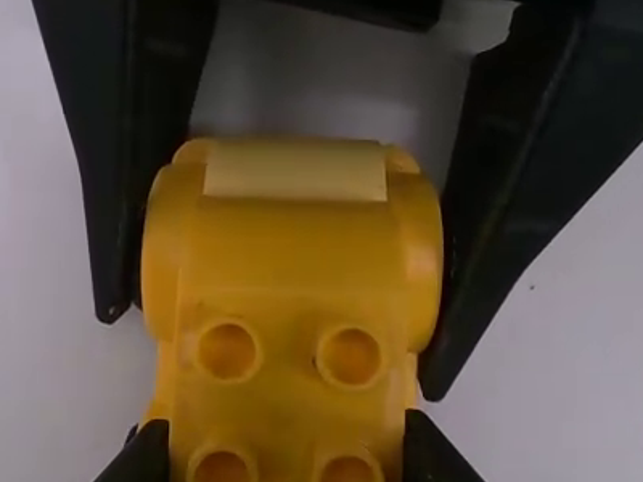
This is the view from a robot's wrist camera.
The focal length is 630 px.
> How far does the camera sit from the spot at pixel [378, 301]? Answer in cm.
9 cm.
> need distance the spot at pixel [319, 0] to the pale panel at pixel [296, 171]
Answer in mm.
55 mm.
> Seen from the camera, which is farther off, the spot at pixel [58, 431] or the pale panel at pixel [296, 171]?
The spot at pixel [58, 431].
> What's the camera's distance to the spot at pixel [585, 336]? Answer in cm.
15 cm.
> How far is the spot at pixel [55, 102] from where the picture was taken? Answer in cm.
15 cm.
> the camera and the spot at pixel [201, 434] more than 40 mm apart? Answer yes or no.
Yes.
